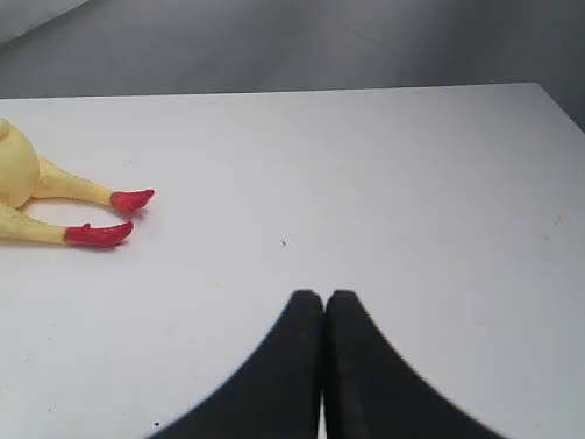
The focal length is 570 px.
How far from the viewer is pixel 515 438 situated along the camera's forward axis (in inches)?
11.91

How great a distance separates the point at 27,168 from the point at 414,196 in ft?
1.02

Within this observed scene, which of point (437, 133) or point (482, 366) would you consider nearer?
point (482, 366)

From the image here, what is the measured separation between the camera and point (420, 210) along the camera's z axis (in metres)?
0.47

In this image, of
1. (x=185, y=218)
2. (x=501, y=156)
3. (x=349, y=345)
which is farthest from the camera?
(x=501, y=156)

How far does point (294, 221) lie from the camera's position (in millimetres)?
460

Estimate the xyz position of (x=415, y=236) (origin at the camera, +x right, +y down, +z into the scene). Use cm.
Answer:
(9.5, 1.4, 44.1)

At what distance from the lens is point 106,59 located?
891 mm

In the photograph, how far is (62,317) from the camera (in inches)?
15.12

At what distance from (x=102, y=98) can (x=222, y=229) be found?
298 mm

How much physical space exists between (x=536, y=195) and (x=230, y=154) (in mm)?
279

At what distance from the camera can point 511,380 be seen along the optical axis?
0.33 m

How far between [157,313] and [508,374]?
22.2 cm

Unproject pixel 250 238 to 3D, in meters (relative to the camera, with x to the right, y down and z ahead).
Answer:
(-0.032, 0.014, 0.445)

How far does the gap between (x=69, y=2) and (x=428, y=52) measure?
53.9 cm

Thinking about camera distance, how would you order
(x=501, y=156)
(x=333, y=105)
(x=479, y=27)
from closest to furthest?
(x=501, y=156) → (x=333, y=105) → (x=479, y=27)

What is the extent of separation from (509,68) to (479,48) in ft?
0.21

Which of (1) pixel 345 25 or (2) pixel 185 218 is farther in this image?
(1) pixel 345 25

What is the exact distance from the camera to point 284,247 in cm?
43.5

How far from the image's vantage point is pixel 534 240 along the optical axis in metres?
0.43

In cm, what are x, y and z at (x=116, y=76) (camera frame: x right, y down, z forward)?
(-27.4, -22.4, 90.8)

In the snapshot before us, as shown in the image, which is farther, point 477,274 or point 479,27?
point 479,27

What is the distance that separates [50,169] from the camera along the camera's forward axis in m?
0.48
